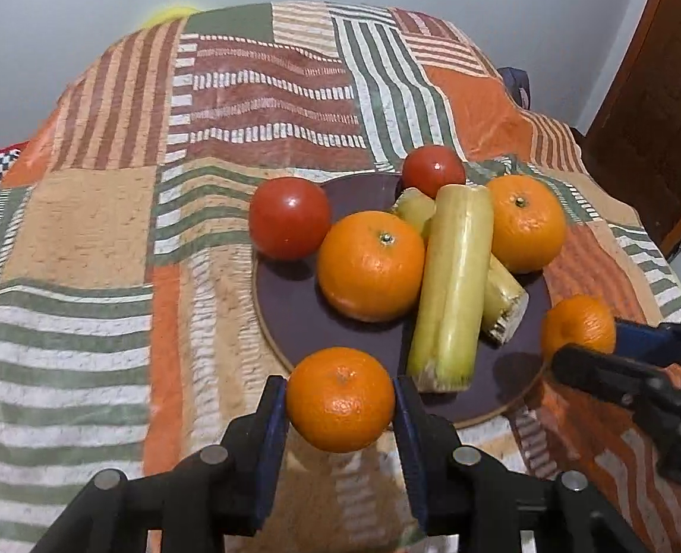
[INFO] estimated depth of pixel column 65, row 286 (centimetres): 19.3
[INFO] depth at pixel column 323, row 122 (centimetres): 34.1
[INFO] pixel column 402, row 395 depth value (centimetres): 10.5
[INFO] which nearer pixel column 470, row 416 vs pixel column 224, row 296: pixel column 470, row 416
[INFO] pixel column 242, row 336 camera range (centimetres): 19.0
